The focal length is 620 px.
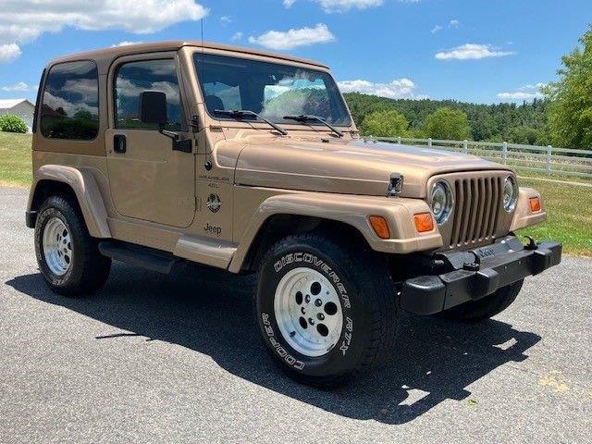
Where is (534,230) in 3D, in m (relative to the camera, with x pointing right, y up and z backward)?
(3.61, -0.13, -9.40)

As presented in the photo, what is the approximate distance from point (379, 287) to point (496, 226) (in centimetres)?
114

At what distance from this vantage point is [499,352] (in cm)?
432

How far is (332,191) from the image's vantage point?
368 centimetres

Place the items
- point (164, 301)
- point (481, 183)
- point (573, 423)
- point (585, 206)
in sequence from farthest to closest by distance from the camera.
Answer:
point (585, 206), point (164, 301), point (481, 183), point (573, 423)

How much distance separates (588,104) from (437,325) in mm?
42687

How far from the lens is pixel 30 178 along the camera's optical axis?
16719 millimetres

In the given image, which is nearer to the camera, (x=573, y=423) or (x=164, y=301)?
(x=573, y=423)

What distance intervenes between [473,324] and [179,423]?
2644mm

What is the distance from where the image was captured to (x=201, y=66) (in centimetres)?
446

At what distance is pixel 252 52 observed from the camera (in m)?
4.88

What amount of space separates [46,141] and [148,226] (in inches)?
68.1

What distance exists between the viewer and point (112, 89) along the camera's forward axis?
5.04 meters

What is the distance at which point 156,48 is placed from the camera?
4.65m

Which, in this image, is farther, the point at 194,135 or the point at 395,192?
the point at 194,135

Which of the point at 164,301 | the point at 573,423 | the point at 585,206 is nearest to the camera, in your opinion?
the point at 573,423

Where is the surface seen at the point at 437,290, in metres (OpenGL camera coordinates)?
(0.75, -0.36, -3.28)

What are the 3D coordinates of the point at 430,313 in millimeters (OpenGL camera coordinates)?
(718, -486, -3307)

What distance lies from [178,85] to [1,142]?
2866cm

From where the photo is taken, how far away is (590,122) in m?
41.5

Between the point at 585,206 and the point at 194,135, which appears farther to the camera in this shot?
the point at 585,206

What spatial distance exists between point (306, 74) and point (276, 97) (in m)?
0.55

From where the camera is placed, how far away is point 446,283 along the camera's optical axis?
3.36 m
